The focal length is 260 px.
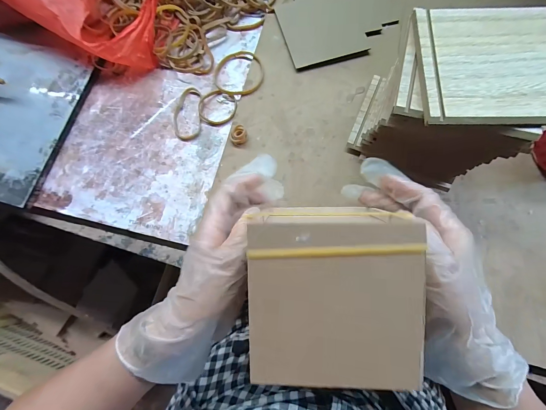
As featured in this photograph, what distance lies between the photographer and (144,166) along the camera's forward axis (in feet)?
1.07

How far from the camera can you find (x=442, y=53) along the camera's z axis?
0.21 meters

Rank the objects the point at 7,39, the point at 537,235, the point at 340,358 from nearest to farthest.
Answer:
the point at 340,358 < the point at 537,235 < the point at 7,39

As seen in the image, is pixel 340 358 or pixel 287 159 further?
pixel 287 159

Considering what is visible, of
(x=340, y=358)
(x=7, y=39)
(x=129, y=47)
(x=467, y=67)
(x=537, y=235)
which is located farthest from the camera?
(x=7, y=39)

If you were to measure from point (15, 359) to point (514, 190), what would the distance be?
44.22 inches

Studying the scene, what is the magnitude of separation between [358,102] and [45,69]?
42.5 centimetres

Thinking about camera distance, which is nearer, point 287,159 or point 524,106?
point 524,106

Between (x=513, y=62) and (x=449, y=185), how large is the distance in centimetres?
13.4

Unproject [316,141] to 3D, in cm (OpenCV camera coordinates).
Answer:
(5.5, -7.9, 32.8)

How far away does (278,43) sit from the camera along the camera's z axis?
360 millimetres

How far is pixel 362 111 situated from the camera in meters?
0.32

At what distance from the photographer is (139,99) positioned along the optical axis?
351 millimetres

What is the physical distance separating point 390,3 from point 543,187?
12.15 inches

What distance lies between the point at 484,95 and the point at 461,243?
113 millimetres

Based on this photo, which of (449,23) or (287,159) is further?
(287,159)

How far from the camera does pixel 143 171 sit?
0.33 meters

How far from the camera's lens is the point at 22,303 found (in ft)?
2.47

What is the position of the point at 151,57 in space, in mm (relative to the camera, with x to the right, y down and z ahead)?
(-163, -197, 350)

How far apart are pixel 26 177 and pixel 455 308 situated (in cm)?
46.4

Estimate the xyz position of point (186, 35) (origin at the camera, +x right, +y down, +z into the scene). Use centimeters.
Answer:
(-11.6, -22.8, 35.1)

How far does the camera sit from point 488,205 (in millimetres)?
300

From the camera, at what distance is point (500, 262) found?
28.4 cm
